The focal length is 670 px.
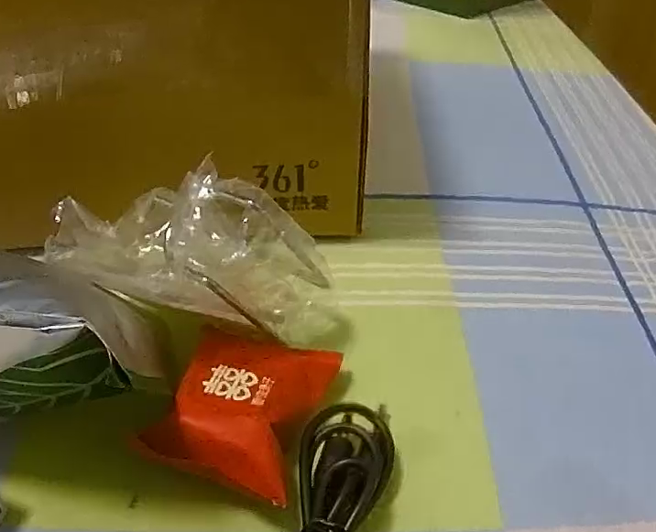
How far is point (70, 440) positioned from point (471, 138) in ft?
0.853

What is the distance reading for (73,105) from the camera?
0.785 feet

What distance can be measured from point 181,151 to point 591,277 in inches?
6.78

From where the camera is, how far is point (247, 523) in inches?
7.05

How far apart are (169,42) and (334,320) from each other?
0.380ft

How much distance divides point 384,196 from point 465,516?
0.168m

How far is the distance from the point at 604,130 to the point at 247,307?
0.922 feet

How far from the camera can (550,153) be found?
0.356 m

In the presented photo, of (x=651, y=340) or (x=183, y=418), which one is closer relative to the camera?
(x=183, y=418)

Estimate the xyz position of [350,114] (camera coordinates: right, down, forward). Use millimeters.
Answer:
(8, -56, 251)

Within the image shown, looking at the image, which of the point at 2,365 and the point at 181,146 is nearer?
the point at 2,365

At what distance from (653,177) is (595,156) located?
0.035 metres

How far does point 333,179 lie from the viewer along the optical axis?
26.8 centimetres

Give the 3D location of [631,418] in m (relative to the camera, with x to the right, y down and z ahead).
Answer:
(0.104, 0.048, 0.213)

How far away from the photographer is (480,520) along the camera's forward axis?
0.181 m

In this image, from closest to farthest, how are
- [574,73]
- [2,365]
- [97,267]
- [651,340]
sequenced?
[2,365] → [97,267] → [651,340] → [574,73]

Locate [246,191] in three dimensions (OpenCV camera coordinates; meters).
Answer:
(-0.023, -0.022, 0.197)

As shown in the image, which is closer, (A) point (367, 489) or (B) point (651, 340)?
(A) point (367, 489)

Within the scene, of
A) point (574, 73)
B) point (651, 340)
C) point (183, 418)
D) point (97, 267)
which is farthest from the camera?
point (574, 73)

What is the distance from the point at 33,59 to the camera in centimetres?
22.5

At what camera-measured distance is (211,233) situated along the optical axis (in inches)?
7.41

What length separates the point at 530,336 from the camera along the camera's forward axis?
243 millimetres

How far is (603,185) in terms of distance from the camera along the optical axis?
334 millimetres
